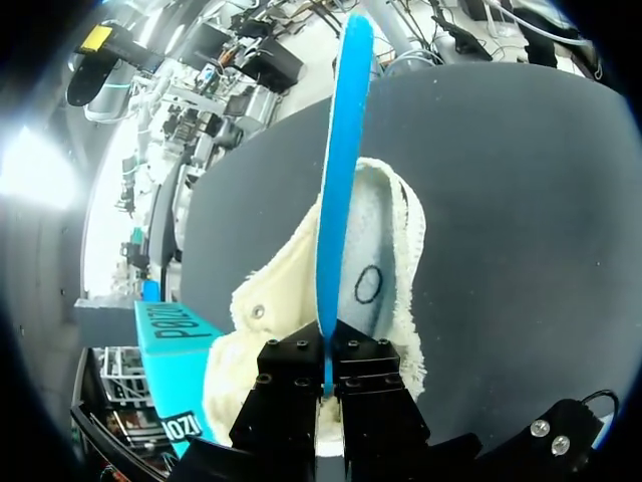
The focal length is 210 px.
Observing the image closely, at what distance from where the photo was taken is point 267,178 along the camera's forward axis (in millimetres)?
291

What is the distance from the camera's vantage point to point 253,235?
0.292 m

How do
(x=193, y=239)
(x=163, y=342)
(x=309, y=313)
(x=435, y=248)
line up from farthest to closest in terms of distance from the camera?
(x=193, y=239) > (x=163, y=342) > (x=435, y=248) > (x=309, y=313)

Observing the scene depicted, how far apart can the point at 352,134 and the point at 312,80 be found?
206.9 cm

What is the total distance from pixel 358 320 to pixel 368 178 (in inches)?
3.85

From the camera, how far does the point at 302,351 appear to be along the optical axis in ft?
0.260

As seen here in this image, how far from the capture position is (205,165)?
250.4cm

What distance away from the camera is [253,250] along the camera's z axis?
11.31 inches

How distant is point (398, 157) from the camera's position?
172 millimetres

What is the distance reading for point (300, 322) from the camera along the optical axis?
123 mm

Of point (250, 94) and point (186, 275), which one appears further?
point (250, 94)

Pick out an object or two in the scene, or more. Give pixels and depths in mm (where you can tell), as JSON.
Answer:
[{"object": "insole", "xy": [342, 182], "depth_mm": 65}, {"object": "shoe", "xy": [395, 261]}]

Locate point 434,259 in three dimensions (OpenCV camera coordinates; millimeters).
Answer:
(81, 9, 145)

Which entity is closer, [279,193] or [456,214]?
[456,214]

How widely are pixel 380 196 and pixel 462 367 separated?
0.142 metres

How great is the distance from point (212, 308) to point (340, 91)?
0.422 metres

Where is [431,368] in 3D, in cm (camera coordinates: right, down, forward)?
(8.2, 9.5, 13.2)

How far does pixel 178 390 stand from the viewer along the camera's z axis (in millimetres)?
186
